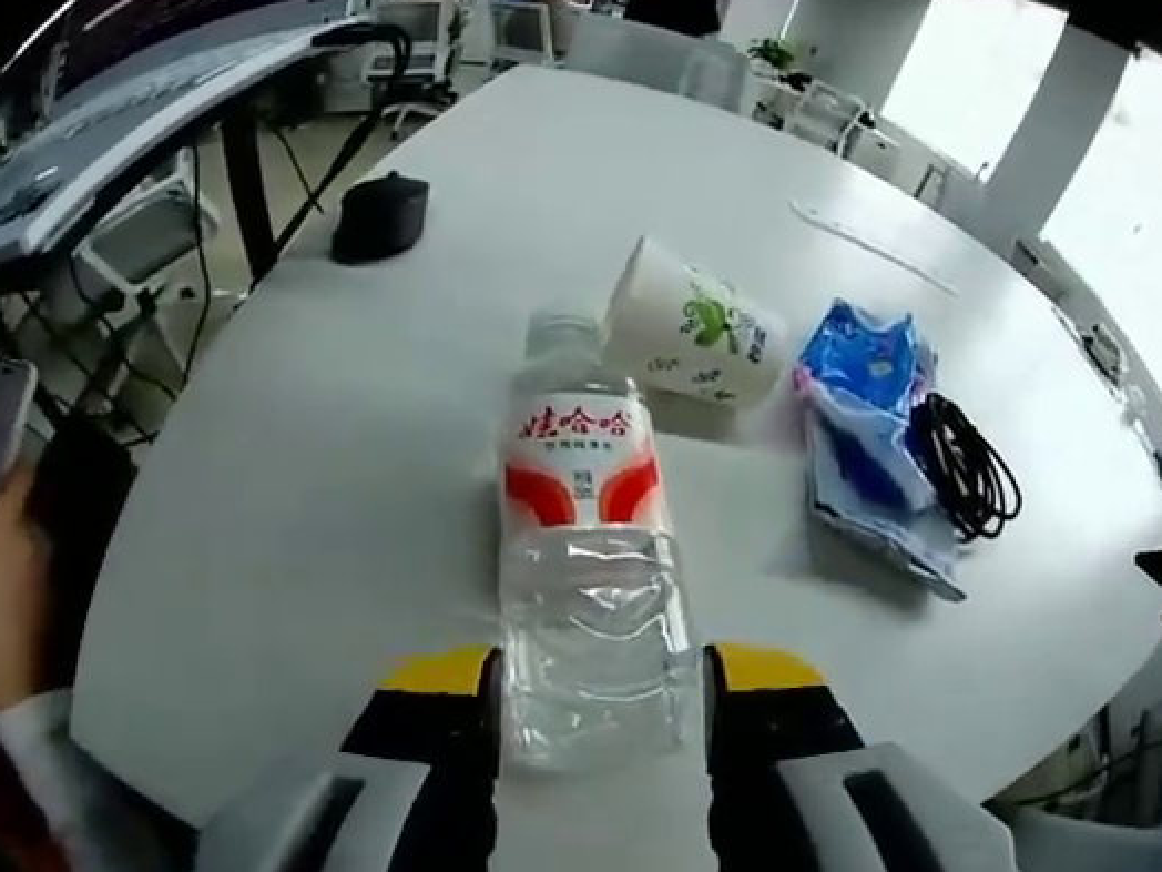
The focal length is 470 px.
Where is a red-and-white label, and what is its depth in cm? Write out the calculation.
Location: (582, 464)
Endpoints: (506, 458), (655, 463)
Apparent size = √((655 - 506)² + (463 - 458)²) = 149 px
Physical size ≈ 4.4 cm
Distance from the camera = focal length × physical size / apparent size = 470 × 4.4 / 149 = 13.9 cm
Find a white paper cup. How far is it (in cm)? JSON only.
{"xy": [686, 336], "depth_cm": 19.2}
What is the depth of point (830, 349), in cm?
26.7
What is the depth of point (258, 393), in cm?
18.0
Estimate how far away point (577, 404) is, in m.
0.144
